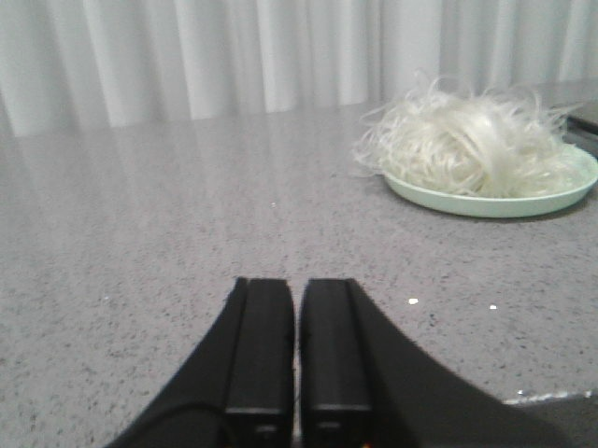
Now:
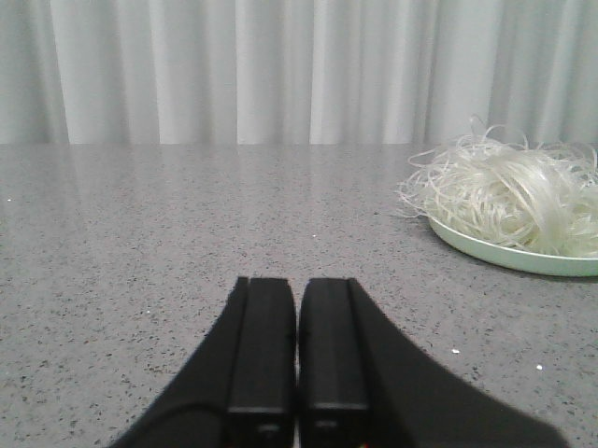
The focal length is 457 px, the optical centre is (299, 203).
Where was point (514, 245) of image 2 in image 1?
[466, 192]
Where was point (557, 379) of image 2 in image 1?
[509, 316]
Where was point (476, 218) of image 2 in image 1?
[429, 170]
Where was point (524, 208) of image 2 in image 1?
[472, 156]
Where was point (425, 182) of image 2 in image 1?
[378, 140]
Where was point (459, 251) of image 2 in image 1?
[415, 204]
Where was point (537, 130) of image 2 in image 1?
[488, 77]
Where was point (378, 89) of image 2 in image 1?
[329, 49]
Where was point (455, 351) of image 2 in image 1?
[413, 301]
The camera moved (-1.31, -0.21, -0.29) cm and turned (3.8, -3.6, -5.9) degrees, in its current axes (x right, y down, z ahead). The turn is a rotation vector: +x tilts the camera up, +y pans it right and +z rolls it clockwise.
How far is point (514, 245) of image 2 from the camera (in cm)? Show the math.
In image 1: (466, 192)
Lens distortion: small
Without the rotation = (466, 192) rotated by (-3.8, 3.6, 5.9) degrees = (498, 242)
Disparity in x = 498 - 514 = -16 px
Pixels from centre = 498 - 299 = 199 px
Depth = (focal length × move right - pixels from centre × move ahead) / disparity = (457 × (-1.31) - 199 × (-0.29)) / (-16) = (-598.67 - (-57.71)) / (-16) = -540.96 / (-16) = 33.8 cm
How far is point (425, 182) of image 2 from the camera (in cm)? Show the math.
In image 1: (378, 140)
Lens distortion: small
Without the rotation = (378, 140) rotated by (-3.8, 3.6, 5.9) degrees = (412, 180)
Disparity in x = 412 - 425 = -13 px
Pixels from centre = 412 - 299 = 113 px
Depth = (focal length × move right - pixels from centre × move ahead) / disparity = (457 × (-1.31) - 113 × (-0.29)) / (-13) = (-598.67 - (-32.77)) / (-13) = -565.9 / (-13) = 43.5 cm
